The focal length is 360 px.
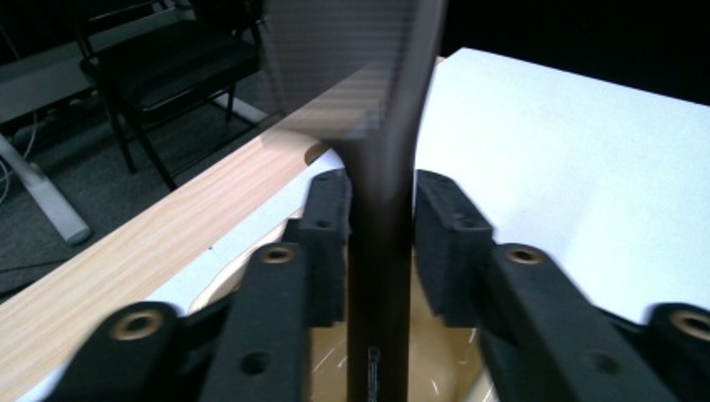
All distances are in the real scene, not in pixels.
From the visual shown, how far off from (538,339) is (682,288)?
245mm

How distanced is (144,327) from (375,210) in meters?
0.059

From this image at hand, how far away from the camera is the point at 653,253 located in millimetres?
241

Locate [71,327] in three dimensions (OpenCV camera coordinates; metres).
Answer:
(-0.192, 0.085, 0.243)

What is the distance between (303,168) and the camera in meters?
0.343

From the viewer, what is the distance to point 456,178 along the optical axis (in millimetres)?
298

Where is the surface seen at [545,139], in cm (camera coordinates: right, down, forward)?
(17.2, -5.6, 32.9)

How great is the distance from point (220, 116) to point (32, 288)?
4.405 feet

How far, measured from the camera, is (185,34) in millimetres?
1055

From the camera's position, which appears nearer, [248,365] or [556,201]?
[248,365]

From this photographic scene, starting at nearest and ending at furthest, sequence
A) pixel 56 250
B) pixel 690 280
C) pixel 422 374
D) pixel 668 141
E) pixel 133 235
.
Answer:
1. pixel 422 374
2. pixel 690 280
3. pixel 133 235
4. pixel 668 141
5. pixel 56 250

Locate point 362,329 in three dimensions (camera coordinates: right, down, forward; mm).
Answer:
(2, 36, 101)

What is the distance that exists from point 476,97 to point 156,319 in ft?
1.248

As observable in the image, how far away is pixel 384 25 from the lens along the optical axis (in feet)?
0.318

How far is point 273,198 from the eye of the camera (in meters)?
0.289

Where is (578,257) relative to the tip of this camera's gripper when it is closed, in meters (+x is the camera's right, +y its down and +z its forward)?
(0.139, 0.030, 0.128)

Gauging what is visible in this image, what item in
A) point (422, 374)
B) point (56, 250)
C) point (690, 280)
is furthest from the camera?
point (56, 250)

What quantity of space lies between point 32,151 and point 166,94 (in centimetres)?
96.9

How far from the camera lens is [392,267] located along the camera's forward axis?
0.100m

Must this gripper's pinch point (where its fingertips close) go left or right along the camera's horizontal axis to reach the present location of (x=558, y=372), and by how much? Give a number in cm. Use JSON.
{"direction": "right", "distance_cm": 1.8}

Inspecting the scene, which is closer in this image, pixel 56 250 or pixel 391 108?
pixel 391 108

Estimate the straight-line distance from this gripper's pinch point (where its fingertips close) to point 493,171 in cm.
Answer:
21.8

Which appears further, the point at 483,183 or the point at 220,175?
the point at 220,175

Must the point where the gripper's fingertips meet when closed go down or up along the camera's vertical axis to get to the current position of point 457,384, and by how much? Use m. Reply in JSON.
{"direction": "down", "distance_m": 0.088}

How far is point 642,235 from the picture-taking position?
0.252m

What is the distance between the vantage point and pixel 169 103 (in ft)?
2.874

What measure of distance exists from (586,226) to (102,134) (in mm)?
1730
